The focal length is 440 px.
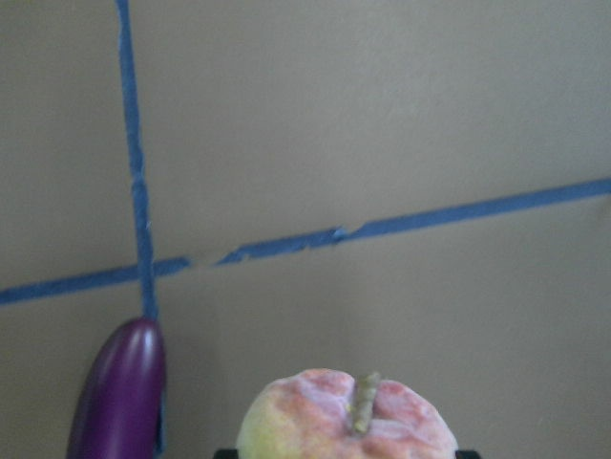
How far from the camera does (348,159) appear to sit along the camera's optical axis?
0.288 metres

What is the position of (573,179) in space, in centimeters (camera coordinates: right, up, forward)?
(17.0, 3.1, 28.2)

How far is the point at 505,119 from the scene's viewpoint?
0.957ft

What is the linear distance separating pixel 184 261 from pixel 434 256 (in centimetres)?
15.6

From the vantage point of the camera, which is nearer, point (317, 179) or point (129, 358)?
point (129, 358)

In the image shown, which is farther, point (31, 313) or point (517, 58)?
point (517, 58)

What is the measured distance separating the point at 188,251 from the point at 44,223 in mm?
97

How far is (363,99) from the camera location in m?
0.297

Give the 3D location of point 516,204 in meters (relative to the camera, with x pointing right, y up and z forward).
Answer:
(0.132, 0.015, 0.279)

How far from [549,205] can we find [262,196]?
0.597 feet

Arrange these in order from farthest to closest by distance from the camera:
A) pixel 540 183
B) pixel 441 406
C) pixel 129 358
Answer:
pixel 540 183
pixel 441 406
pixel 129 358

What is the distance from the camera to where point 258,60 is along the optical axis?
305 millimetres

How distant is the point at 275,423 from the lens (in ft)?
0.474

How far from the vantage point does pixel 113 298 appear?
273 millimetres

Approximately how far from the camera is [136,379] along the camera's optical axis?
0.759 feet

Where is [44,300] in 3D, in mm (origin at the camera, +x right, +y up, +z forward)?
(-163, -45, 274)

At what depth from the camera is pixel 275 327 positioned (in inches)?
10.49

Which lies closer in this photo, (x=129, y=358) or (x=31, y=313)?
(x=129, y=358)

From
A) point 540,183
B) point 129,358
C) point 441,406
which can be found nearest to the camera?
point 129,358

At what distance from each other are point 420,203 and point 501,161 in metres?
0.060

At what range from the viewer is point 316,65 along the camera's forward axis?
0.303m

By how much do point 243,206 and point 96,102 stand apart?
12.7 centimetres

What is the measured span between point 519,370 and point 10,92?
37.9 centimetres
